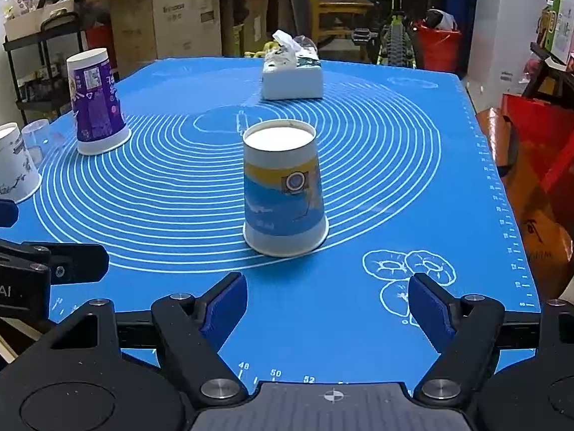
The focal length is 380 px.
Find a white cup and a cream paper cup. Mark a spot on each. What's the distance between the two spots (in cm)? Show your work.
White cup: pixel (15, 179), depth ≈ 30.5 cm
Cream paper cup: pixel (285, 220), depth ≈ 26.1 cm
Gap across the image ≈ 31.9 cm
Depth gap = 30.5 - 26.1 = 4.4 cm
Total distance = sqrt(gap across the image^2 + depth gap^2) = sqrt(31.9^2 + 4.4^2) = 32.2 cm
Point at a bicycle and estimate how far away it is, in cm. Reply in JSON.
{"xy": [399, 48], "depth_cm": 90.5}
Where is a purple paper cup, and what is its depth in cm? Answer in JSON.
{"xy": [99, 121], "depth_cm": 39.1}
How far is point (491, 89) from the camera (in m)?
1.51
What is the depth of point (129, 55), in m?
1.16
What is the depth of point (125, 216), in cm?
30.9
